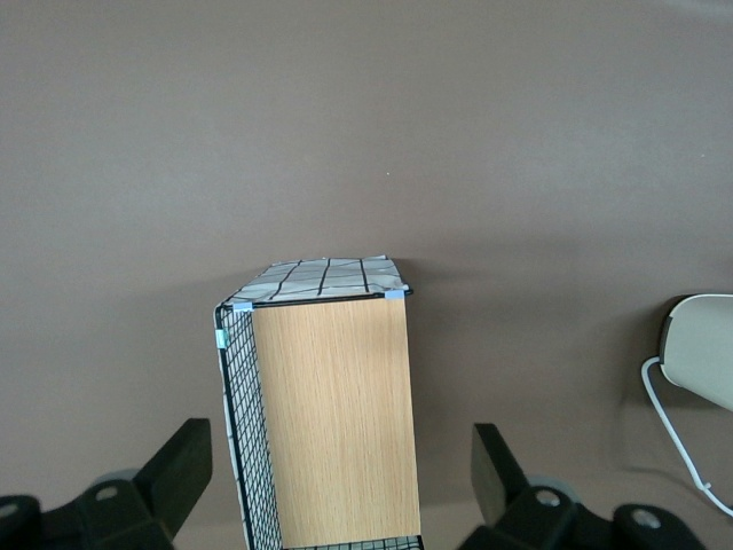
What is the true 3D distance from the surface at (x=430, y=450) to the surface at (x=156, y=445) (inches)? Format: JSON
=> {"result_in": 14.7}
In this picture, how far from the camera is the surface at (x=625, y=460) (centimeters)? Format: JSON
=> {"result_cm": 62.4}
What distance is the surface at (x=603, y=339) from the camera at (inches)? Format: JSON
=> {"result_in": 23.6}
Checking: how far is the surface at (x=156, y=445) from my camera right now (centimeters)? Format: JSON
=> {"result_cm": 59.7}
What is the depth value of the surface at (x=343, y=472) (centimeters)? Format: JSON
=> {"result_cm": 42.0}
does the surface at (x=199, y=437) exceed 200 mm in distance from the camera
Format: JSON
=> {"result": false}
